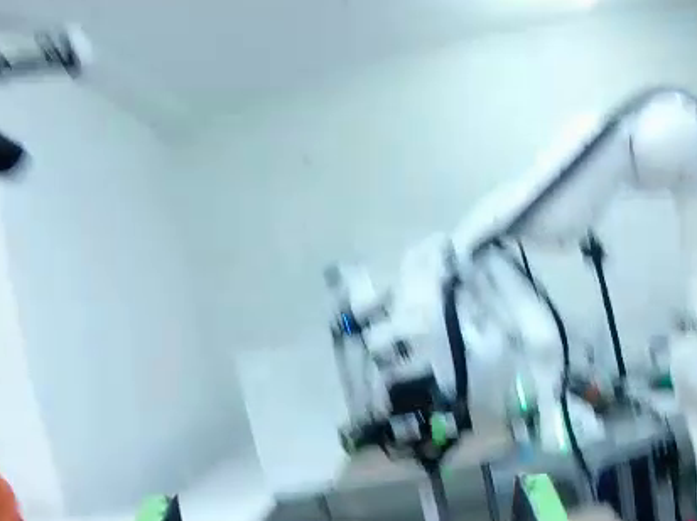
Depth estimate for point (118, 491), please. A rough figure will do. Reply in plain English.
It's about 6 feet away.
what depth is point (58, 471) at
A rough figure will do. Reply in plain English.
5 feet, roughly.
How far back from the lens is point (524, 412)? A rough figure will do. Reply in plain English.
7 feet.
